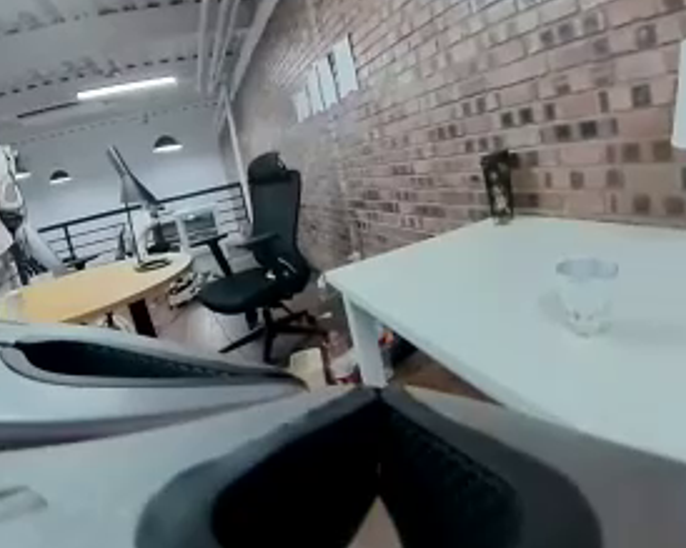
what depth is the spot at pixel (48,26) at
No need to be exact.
~2862 millimetres
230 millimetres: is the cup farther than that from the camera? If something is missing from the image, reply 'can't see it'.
yes
